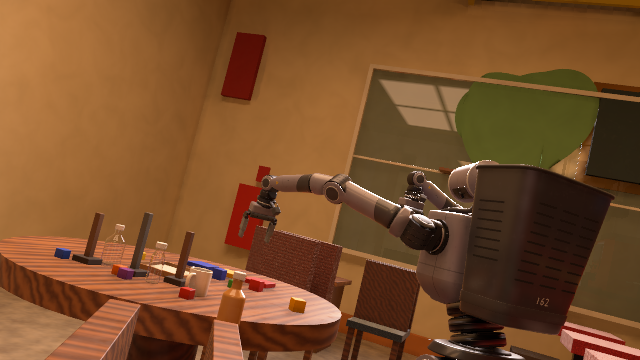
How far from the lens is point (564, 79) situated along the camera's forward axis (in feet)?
17.446

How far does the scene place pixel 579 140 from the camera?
17.026ft

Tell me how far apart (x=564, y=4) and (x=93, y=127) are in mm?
5082

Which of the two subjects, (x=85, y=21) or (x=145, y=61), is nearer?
(x=85, y=21)

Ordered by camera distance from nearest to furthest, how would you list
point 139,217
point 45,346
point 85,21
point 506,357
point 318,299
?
point 506,357
point 318,299
point 45,346
point 85,21
point 139,217

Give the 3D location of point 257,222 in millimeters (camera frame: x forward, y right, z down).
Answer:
(6058, -740, 503)

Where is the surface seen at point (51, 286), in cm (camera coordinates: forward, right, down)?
(136.0, -71.4, 28.3)

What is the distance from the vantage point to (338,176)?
170.3 cm

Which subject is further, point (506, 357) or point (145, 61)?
point (145, 61)

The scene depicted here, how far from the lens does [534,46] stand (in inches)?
219.58

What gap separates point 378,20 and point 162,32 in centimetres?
253.0

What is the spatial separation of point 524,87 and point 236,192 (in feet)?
11.635

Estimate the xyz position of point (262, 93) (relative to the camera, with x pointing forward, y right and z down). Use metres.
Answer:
(6.514, -0.732, -1.102)

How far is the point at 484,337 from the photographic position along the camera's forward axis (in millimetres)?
1540

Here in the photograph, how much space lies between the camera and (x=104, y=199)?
17.738 ft

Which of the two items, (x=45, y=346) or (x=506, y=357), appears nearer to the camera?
(x=506, y=357)

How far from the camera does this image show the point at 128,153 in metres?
5.609

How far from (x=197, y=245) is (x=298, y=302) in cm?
496.8

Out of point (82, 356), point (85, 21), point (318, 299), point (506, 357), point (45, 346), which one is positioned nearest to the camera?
point (82, 356)

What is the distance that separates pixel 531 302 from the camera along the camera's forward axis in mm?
1425

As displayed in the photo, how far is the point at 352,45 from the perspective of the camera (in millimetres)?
6238

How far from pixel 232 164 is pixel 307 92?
131.2 centimetres

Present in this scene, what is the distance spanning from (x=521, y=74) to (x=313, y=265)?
12.030ft
